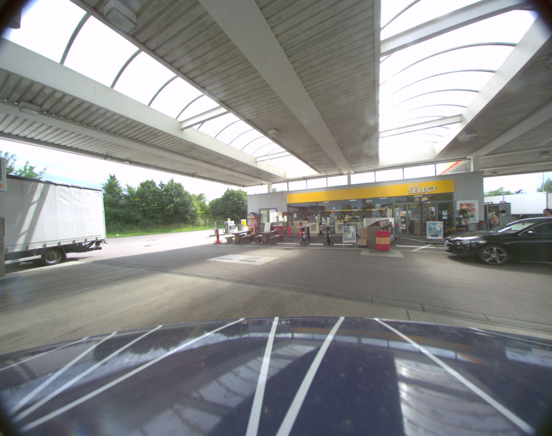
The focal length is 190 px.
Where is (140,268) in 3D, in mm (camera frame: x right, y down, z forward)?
(-5333, 1878, 7592)

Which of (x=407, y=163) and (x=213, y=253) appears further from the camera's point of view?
(x=407, y=163)

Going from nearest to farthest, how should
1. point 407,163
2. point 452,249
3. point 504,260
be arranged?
point 504,260, point 452,249, point 407,163

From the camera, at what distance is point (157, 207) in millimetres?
29933

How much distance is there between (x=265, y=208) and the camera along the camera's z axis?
60.6ft

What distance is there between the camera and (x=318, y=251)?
999 cm

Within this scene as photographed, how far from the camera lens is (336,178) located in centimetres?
1592

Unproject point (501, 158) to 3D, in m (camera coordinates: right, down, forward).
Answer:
(14.05, -3.88, 12.15)

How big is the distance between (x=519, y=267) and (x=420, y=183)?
7957mm

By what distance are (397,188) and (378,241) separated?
6744 millimetres

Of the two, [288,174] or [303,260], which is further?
[288,174]

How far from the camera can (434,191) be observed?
490 inches

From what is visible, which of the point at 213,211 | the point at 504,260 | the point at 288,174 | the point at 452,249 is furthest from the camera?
the point at 213,211

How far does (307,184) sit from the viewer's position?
16985 millimetres

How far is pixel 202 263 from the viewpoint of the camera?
8.09 meters

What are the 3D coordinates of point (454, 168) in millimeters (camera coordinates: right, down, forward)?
(13088, -3817, 14266)

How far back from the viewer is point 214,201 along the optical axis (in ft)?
135

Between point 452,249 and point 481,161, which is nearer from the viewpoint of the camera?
point 452,249

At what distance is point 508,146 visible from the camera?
32.3 ft

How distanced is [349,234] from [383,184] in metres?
6.22

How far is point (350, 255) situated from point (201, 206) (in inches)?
1429

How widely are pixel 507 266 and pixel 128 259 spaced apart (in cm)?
1535

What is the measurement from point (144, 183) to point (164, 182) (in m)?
2.70
